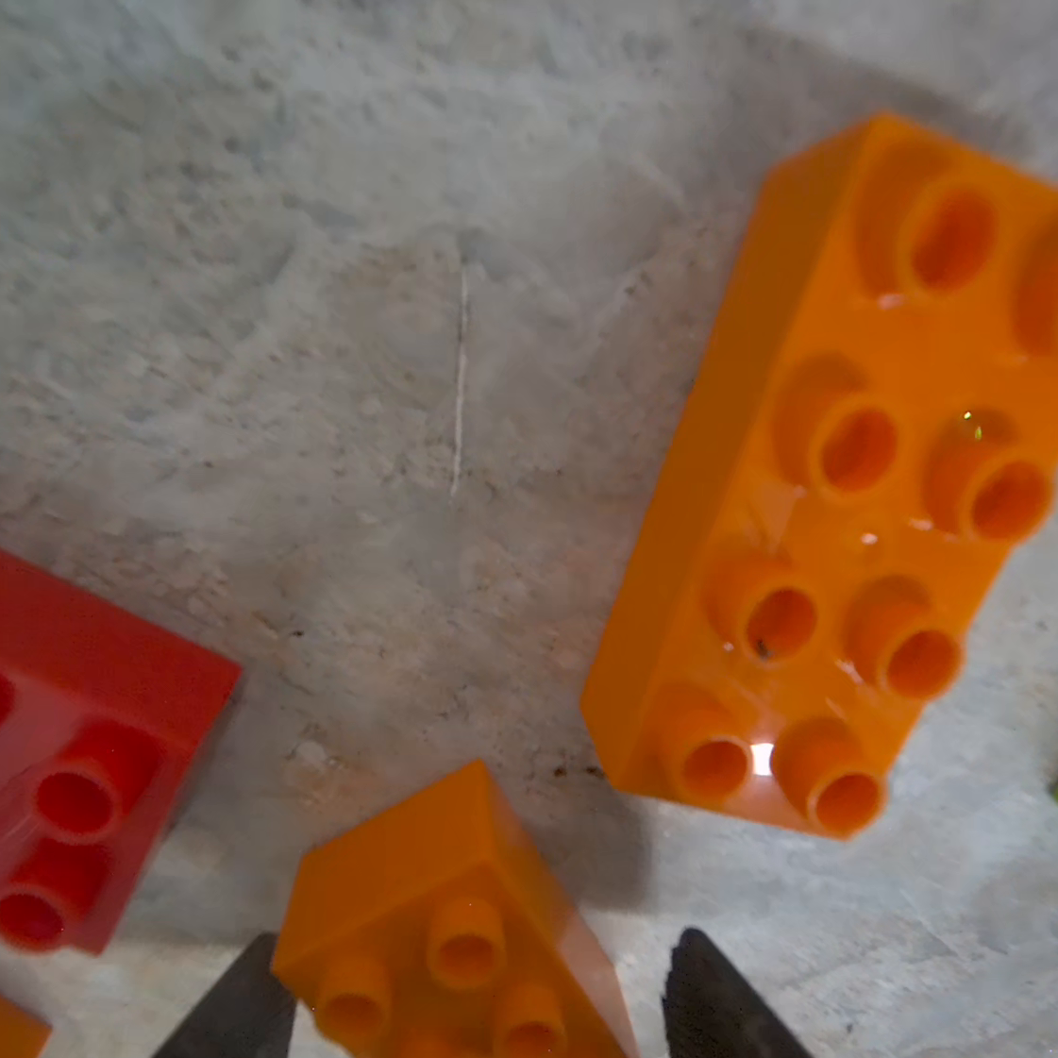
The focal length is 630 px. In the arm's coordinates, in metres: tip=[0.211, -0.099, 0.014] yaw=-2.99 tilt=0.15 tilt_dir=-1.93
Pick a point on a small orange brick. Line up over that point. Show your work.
Small orange brick: at (444, 862)
Spot straight below the gripper: (482, 951)
Gap right in the picture ≈ -0.006 m
Gap up in the picture ≈ 0.026 m
Picture right, in the arm's axes = (cos(yaw), sin(yaw)) = (cos(-2.99), sin(-2.99)) = (-0.989, -0.151)
Picture up, in the arm's axes = (-sin(yaw), cos(yaw)) = (0.151, -0.989)
Move = gap right × picture right + gap up × picture up = -0.006 × (-0.989, -0.151) + 0.026 × (0.151, -0.989) = (0.010, -0.025) m
Goal = tip + move = (0.211, -0.099) + (0.010, -0.025) = (0.221, -0.124) m
Distance to move = √(0.010² + (-0.025)²) = 0.027 m
Lined up already (within 0.02 m)? 0.027 ≥ 0.02, so no
